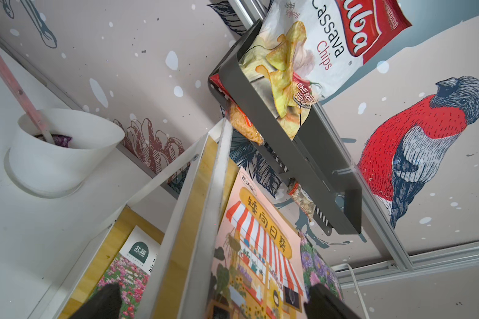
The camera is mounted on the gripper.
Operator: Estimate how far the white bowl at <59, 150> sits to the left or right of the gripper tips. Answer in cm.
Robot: Left: 20.4 cm.
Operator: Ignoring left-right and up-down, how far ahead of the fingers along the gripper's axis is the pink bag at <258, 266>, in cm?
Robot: 5.7 cm.
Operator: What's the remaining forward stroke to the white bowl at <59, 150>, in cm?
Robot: 19.0 cm.
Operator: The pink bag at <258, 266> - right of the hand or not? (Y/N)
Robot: Y.
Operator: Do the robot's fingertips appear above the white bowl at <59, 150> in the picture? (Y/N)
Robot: N.
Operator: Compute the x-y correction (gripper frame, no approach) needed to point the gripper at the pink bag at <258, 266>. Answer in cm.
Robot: Right: 3.6 cm, down: 5.1 cm.
